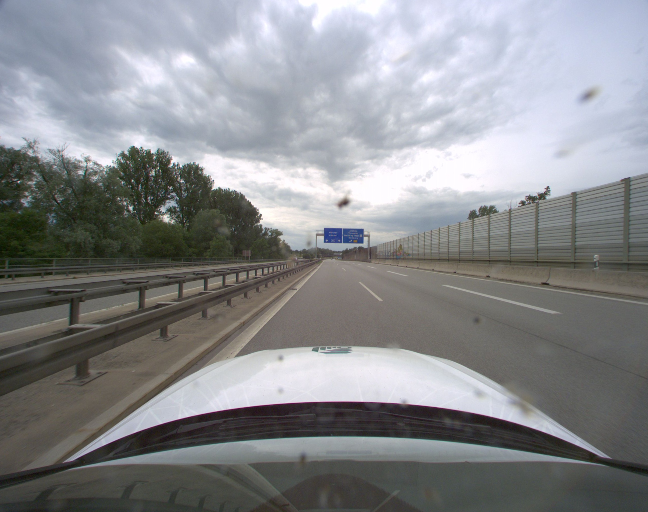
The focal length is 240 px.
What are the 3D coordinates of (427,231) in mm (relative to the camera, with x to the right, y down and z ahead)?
(11703, -2657, 28737)

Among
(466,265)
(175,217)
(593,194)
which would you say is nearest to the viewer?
(593,194)

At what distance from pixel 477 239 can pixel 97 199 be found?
52.7 metres

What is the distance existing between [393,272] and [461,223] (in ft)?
23.7

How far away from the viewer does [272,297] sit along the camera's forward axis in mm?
8666

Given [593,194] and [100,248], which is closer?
[593,194]

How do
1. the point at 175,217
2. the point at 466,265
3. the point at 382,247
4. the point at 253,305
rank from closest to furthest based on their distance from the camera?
the point at 253,305
the point at 466,265
the point at 382,247
the point at 175,217

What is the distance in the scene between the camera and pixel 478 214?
261ft

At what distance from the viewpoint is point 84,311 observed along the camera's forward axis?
5714 mm

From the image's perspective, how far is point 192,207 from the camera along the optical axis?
77797 millimetres

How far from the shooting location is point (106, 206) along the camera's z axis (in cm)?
4093

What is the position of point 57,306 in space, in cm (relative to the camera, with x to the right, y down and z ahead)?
(-437, 83, 391)

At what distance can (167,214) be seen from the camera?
7921 centimetres

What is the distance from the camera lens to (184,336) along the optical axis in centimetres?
430

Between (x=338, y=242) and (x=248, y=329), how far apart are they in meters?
63.9

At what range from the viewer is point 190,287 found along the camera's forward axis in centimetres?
989

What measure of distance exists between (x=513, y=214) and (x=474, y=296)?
9.72 meters

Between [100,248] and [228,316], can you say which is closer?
[228,316]

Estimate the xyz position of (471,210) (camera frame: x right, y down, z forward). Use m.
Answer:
(47.15, -14.16, 79.80)

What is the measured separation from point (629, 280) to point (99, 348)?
13.8 meters

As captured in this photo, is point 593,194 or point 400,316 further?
point 593,194

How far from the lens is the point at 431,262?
2425cm

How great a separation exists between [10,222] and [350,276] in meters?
35.3
